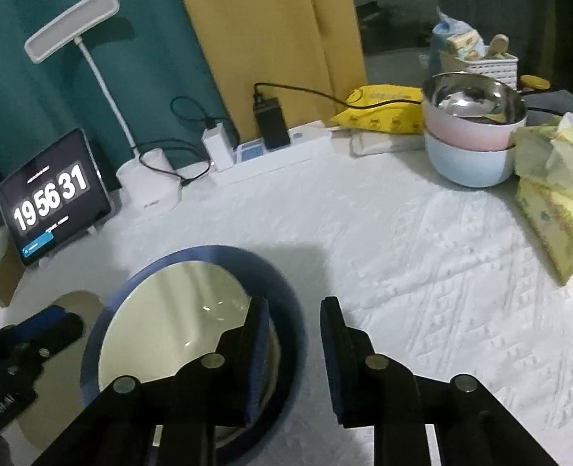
From the camera's point of view, which is nearer: the point at (366, 118) or the point at (451, 98)?
point at (451, 98)

farther from camera: the point at (158, 333) or the point at (381, 124)?
point at (381, 124)

how far the point at (158, 333) from the point at (203, 210)
Measure in centimetres.
23.4

How far are the point at (381, 124) and the point at (208, 11) from each other, in centimetres?
28.5

